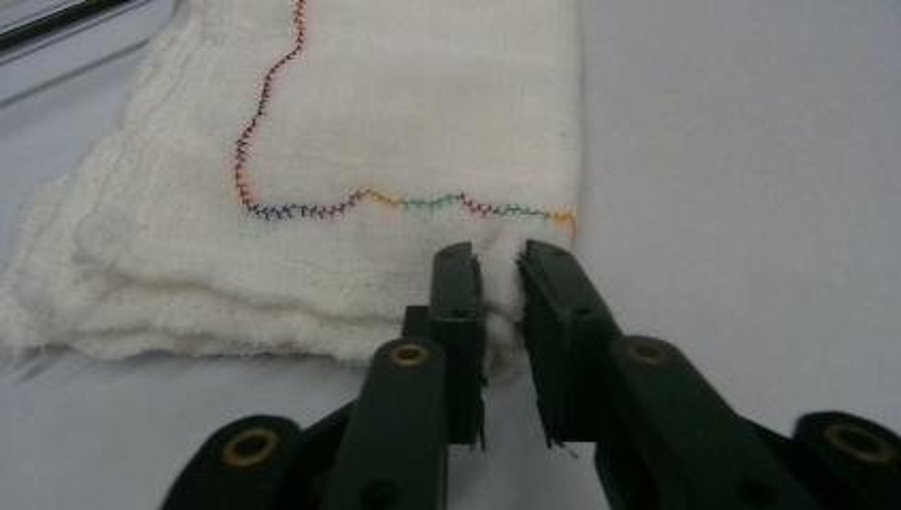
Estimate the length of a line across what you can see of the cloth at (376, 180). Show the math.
Actual span: about 11.9 cm
Edge pixels: (60, 180), (579, 180)
Span in pixels = 579 - 60 = 519 px
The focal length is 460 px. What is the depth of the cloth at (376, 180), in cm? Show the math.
Distance from the camera = focal length * actual span / span in pixels = 460 * 11.9 / 519 = 10.5 cm
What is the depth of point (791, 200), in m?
0.141
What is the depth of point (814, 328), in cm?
12.2
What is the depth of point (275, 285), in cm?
9.2
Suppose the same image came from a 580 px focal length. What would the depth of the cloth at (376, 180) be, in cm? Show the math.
Distance from the camera = focal length * actual span / span in pixels = 580 * 11.9 / 519 = 13.3 cm
